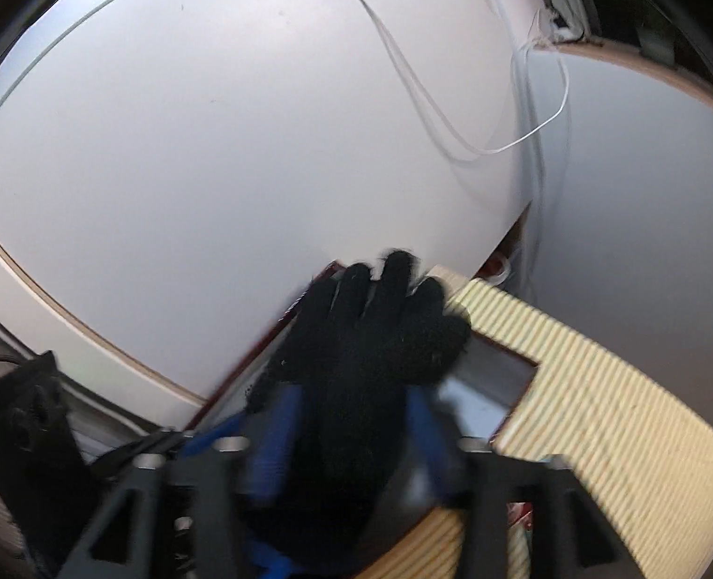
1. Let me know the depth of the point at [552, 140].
36.6 cm
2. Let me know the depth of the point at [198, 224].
16.7 cm
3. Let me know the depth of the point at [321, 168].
20.8 cm
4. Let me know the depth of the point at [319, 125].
19.0 cm
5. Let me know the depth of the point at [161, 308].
16.8 cm
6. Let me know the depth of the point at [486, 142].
32.3 cm
